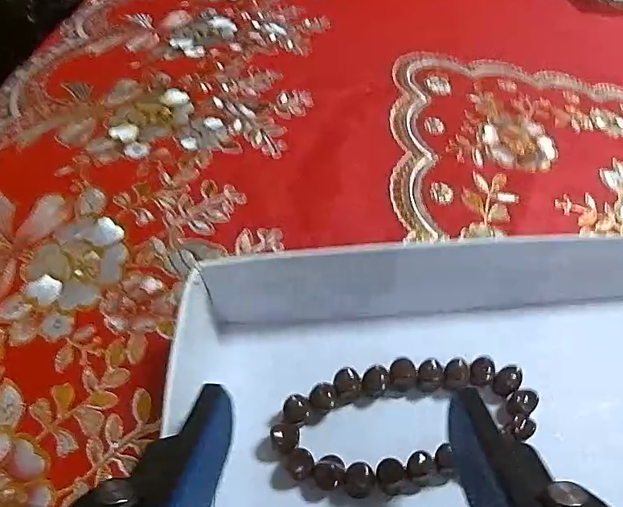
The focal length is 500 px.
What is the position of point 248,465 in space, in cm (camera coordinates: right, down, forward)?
(-2.0, 6.5, 14.2)

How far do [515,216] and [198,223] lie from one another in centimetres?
14.0

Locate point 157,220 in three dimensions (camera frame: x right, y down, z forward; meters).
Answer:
(-0.067, -0.015, 0.209)

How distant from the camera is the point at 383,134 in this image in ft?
0.804

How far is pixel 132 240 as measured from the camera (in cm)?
20.3

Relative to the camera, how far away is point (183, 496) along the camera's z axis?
7.9 cm

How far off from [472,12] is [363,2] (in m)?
0.088

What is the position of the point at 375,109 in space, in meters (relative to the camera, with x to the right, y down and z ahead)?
(0.034, -0.078, 0.259)

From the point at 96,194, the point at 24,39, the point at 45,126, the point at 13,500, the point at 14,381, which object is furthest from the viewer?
the point at 24,39

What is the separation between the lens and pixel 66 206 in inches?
8.54

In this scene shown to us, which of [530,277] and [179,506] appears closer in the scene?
[179,506]

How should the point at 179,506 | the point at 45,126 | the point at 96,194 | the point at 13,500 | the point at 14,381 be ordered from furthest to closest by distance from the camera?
the point at 45,126 → the point at 96,194 → the point at 14,381 → the point at 13,500 → the point at 179,506

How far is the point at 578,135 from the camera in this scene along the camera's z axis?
0.826 ft

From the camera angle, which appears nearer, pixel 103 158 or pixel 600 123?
pixel 103 158

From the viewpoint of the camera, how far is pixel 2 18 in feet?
1.679

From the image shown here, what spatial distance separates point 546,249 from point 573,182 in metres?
0.093

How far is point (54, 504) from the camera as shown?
0.133m

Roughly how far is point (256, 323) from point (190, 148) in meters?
0.111

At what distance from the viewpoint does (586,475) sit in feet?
0.439

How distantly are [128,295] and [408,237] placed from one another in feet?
0.379

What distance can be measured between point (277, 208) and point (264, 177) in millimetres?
21

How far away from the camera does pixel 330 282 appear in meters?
0.160

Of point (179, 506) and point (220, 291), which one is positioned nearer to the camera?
point (179, 506)
